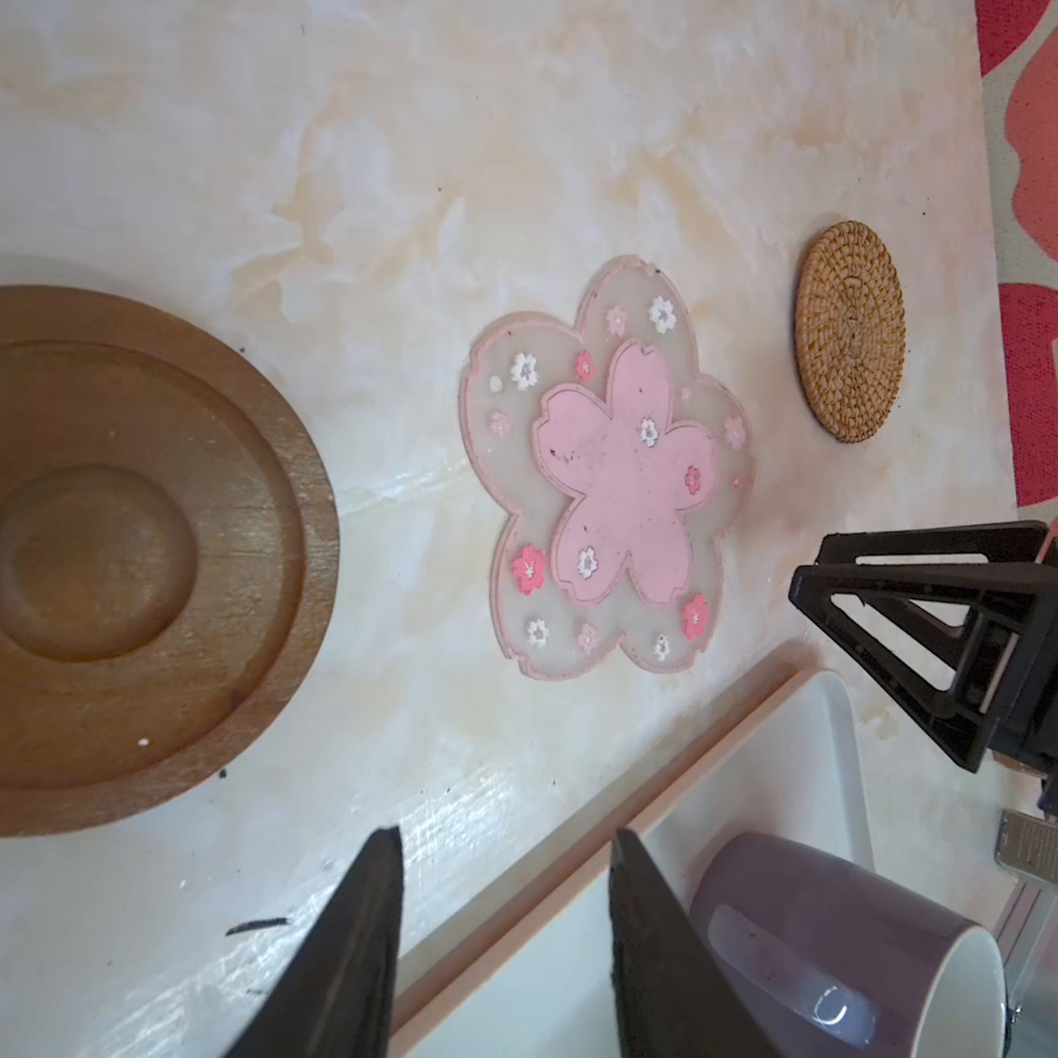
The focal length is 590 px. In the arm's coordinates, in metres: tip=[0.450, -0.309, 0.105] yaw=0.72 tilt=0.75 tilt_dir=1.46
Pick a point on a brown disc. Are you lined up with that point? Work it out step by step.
Brown disc: pixel (19, 531)
Where the gripper would land if lowered straight down: (328, 710)
Offset right in the picture ≈ -0.068 m
Offset up in the picture ≈ 0.049 m
Picture right, in the arm's axes = (cos(yaw), sin(yaw)) = (cos(0.72), sin(0.72)) = (0.752, 0.659)
Picture up, in the arm's axes = (-sin(yaw), cos(yaw)) = (-0.659, 0.752)
Move = offset right × picture right + offset up × picture up = -0.068 × (0.752, 0.659) + 0.049 × (-0.659, 0.752) = (-0.083, -0.008) m
Target = tip + move = (0.450, -0.309) + (-0.083, -0.008) = (0.367, -0.317) m
Distance to move = √((-0.083)² + (-0.008)²) = 0.083 m
Lined up (within 0.02 m)? 0.083 ≥ 0.02, so no
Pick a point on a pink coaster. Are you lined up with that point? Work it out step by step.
Pink coaster: pixel (607, 438)
Where the gripper would land if lowered straight down: (328, 710)
Offset right in the picture ≈ 0.105 m
Offset up in the picture ≈ 0.081 m
Picture right, in the arm's axes = (cos(yaw), sin(yaw)) = (cos(0.72), sin(0.72)) = (0.752, 0.659)
Picture up, in the arm's axes = (-sin(yaw), cos(yaw)) = (-0.659, 0.752)
Move = offset right × picture right + offset up × picture up = 0.105 × (0.752, 0.659) + 0.081 × (-0.659, 0.752) = (0.026, 0.130) m
Target = tip + move = (0.450, -0.309) + (0.026, 0.130) = (0.476, -0.179) m
Distance to move = √(0.026² + 0.130²) = 0.133 m
Lined up (within 0.02 m)? 0.133 ≥ 0.02, so no
